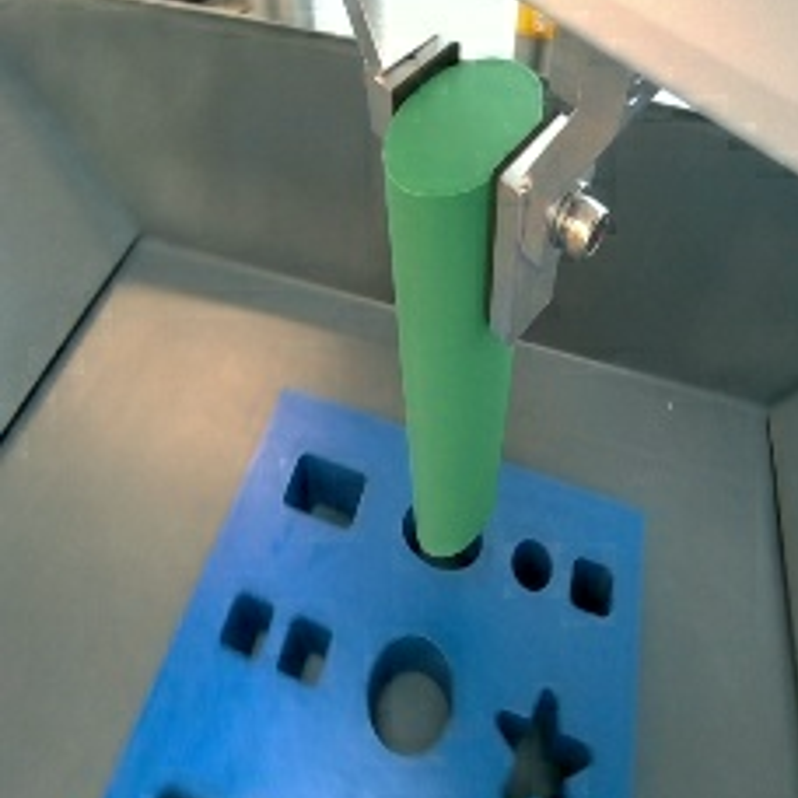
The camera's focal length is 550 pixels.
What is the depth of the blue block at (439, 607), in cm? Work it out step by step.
Physical size: about 23.7 cm
Opposite edges: (190, 607), (638, 607)
Size in the image = 638 - 190 = 448 px
Distance = focal length * physical size / size in the image = 550 * 23.7 / 448 = 29.1 cm
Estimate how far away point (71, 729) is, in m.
0.300
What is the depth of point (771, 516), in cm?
37.3
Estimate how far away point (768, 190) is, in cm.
34.4
